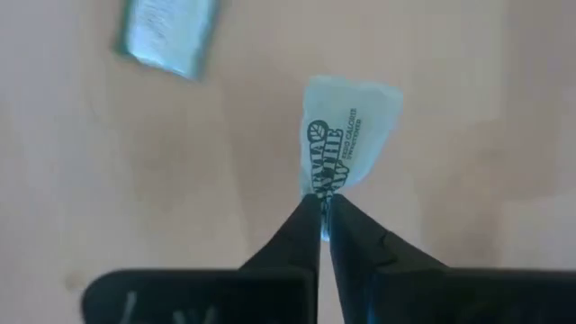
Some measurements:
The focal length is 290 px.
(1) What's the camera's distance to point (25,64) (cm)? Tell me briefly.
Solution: Around 12.5 cm.
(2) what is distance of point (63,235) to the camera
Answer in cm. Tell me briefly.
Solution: 14.1 cm, roughly.
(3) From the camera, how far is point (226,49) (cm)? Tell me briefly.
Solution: Looks like 13.4 cm.
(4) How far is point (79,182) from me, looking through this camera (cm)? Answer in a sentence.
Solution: The camera is 13.7 cm from point (79,182).
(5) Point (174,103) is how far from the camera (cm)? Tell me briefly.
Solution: Looks like 13.6 cm.
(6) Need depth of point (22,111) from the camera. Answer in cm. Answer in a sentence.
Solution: I'd estimate 12.9 cm.
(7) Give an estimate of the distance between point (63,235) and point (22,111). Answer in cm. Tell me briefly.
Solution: approx 6.0 cm
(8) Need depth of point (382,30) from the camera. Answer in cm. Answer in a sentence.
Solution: That's 14.0 cm.
